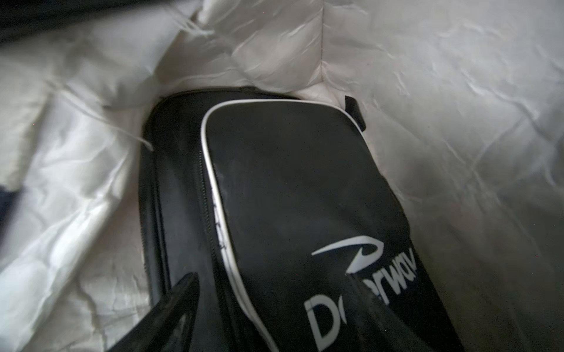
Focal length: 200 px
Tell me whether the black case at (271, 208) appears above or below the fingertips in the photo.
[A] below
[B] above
[B] above
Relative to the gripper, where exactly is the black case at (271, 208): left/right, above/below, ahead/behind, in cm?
0.3 cm to the left / 1.7 cm up / 3.5 cm forward
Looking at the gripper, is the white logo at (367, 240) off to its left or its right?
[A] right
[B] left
[A] right
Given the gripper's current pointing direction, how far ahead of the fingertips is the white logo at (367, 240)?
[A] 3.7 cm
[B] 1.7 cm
[A] 3.7 cm
